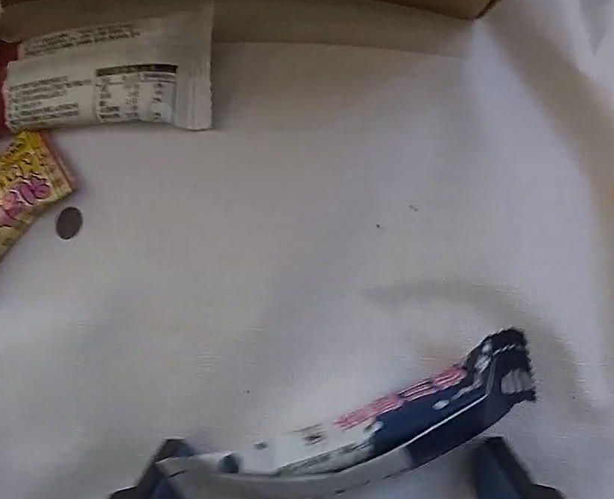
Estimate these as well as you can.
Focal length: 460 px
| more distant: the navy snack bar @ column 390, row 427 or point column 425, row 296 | point column 425, row 296 |
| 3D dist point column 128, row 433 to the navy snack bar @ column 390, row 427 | 73 millimeters |
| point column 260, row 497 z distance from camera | 98 millimeters |
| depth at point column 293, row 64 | 134 millimeters |
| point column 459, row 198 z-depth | 119 millimeters |
